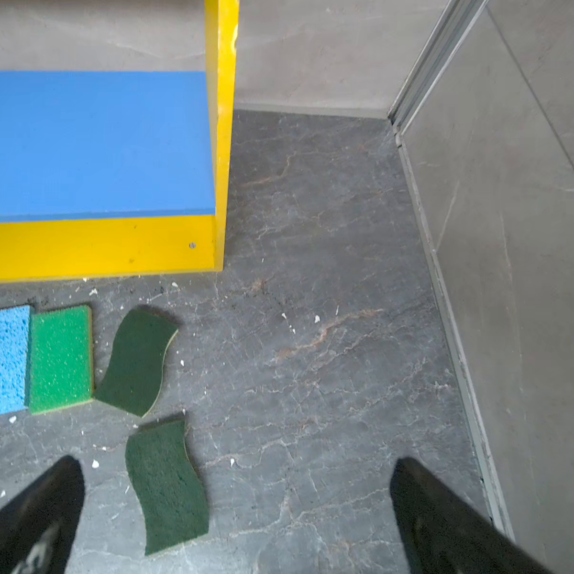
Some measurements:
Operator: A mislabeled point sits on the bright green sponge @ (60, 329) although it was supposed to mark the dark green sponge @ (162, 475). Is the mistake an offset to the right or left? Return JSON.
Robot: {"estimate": "left"}
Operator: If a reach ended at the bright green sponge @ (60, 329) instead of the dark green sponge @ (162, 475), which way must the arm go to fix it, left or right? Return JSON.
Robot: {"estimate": "right"}
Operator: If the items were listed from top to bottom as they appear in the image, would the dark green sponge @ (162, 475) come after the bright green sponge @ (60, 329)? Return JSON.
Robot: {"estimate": "yes"}
